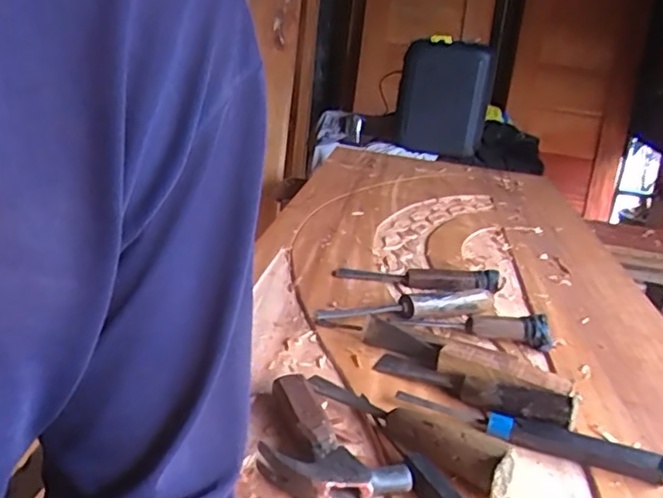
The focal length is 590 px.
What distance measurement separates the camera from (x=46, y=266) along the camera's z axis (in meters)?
0.195

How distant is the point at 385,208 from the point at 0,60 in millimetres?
999

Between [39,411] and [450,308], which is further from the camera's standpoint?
[450,308]

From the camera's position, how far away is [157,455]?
25.7cm

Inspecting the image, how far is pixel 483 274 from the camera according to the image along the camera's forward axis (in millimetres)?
807

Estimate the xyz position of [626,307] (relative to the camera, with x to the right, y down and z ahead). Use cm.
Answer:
(40.0, 7.9, 80.5)

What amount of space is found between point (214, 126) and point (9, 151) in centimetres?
7.2

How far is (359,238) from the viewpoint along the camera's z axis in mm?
960

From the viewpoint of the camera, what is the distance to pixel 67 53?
18.3 cm

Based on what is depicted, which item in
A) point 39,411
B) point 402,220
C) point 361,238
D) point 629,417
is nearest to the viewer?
point 39,411

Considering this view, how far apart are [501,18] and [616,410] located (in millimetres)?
2317

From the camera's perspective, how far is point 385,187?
1252 mm

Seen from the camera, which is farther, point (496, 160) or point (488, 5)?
point (488, 5)

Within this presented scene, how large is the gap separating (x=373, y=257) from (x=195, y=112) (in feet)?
2.302

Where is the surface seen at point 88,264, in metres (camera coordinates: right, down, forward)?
(-0.084, 0.005, 0.206)

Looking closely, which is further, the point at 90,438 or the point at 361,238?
the point at 361,238

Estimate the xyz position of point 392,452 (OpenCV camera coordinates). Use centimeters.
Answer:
(5.0, 16.8, 48.9)

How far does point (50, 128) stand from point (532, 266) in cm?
85.2

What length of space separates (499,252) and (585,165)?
1.956 metres

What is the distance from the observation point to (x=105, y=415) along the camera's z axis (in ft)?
0.824

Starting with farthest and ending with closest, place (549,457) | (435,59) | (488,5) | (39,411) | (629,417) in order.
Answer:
(488,5) → (435,59) → (629,417) → (549,457) → (39,411)

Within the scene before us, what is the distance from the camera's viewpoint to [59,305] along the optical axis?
20.6 cm

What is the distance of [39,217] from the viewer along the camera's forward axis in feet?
0.625
